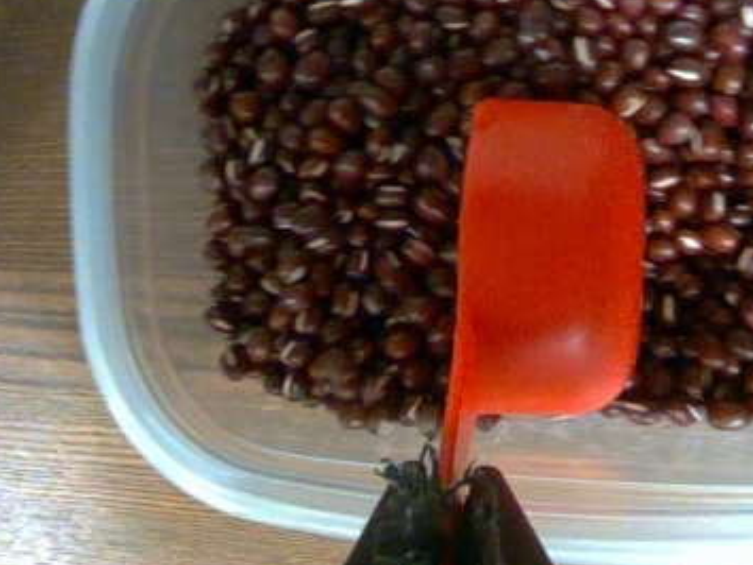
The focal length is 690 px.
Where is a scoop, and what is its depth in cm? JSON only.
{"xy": [554, 187], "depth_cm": 10.5}
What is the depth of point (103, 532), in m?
0.214
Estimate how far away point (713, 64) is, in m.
0.129
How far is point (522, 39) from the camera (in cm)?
12.9
